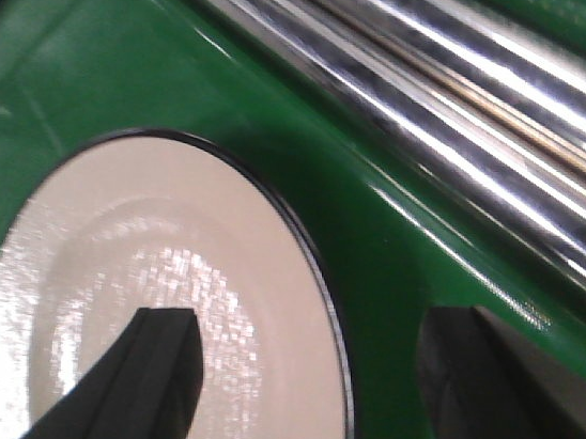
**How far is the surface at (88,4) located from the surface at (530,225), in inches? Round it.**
11 inches

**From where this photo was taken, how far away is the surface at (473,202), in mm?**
194 millimetres

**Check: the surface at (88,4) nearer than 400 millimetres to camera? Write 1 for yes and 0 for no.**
1

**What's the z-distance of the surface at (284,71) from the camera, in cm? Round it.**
24 centimetres

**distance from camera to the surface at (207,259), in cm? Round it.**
23 centimetres

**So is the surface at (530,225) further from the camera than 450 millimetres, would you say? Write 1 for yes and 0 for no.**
0

